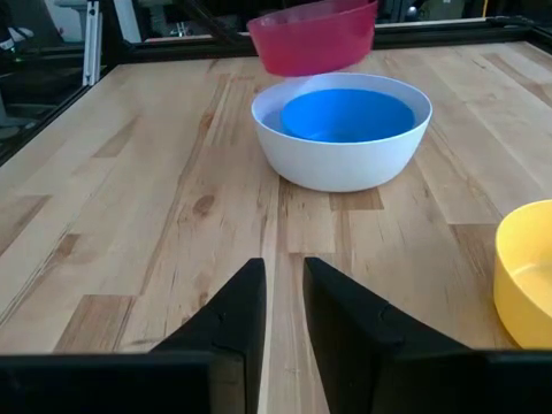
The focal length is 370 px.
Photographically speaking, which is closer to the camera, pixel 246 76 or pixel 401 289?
pixel 401 289

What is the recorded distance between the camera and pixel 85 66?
624mm

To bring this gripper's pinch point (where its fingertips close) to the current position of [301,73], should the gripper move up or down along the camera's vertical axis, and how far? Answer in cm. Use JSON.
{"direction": "up", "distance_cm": 13.4}

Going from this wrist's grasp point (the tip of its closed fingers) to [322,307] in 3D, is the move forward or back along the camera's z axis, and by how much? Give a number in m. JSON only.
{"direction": "back", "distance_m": 0.023}

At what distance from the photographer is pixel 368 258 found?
10.91 inches

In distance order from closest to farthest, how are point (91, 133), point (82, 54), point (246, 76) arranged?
point (91, 133), point (246, 76), point (82, 54)

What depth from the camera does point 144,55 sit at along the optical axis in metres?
0.710

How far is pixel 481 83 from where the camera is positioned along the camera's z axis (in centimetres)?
53.7

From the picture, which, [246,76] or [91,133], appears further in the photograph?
[246,76]

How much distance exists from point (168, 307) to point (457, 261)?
204 millimetres

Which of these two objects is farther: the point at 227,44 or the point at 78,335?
the point at 227,44

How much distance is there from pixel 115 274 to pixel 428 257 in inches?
9.08

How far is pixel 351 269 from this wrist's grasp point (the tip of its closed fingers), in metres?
0.169

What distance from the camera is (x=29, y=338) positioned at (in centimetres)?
22.8

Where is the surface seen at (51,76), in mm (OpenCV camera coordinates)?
(-449, -261, 707)

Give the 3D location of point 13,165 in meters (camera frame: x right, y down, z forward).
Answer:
(-0.306, -0.049, 0.409)

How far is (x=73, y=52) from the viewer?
2.348ft

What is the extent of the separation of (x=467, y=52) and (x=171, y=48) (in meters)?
0.530

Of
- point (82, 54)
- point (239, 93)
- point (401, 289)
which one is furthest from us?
point (82, 54)

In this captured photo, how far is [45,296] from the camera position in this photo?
0.256 m

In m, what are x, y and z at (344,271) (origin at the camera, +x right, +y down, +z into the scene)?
(0.048, 0.046, 0.267)

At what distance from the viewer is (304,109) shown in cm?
40.2

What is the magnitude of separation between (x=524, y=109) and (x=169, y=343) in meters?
0.528

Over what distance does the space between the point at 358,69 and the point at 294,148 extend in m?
0.374

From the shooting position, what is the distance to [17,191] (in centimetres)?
36.4

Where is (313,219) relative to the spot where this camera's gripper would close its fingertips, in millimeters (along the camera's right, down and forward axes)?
(28, -9, 204)

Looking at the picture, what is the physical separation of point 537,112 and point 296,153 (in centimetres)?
33.1
